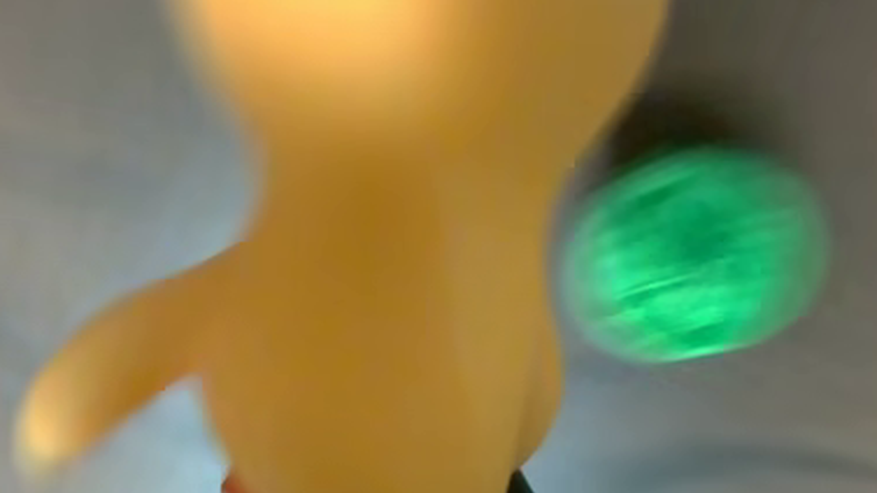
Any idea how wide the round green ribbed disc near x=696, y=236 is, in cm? 7.4
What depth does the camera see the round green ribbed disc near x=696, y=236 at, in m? 0.193
